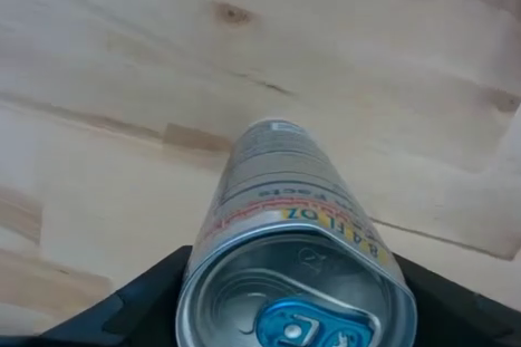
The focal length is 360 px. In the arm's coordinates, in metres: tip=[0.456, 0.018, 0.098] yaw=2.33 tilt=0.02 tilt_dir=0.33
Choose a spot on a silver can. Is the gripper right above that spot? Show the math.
Silver can: at (296, 318)
Where the gripper would land: (284, 262)
Gap right in the picture ≈ 0.000 m
Gap up in the picture ≈ 0.008 m (measured parallel to the ground, though from here the point appears below the landing spot)
Picture right, in the arm's axes = (cos(yaw), sin(yaw)) = (cos(2.33), sin(2.33)) = (-0.688, 0.725)
Picture up, in the arm's axes = (-sin(yaw), cos(yaw)) = (-0.725, -0.688)
Move = gap right × picture right + gap up × picture up = 0.000 × (-0.688, 0.725) + 0.008 × (-0.725, -0.688) = (-0.006, -0.006) m
Target = tip + move = (0.456, 0.018) + (-0.006, -0.006) = (0.450, 0.012) m
Distance to move = √((-0.006)² + (-0.006)²) = 0.008 m
Lined up (within 0.02 m)? 0.008 < 0.02, so yes
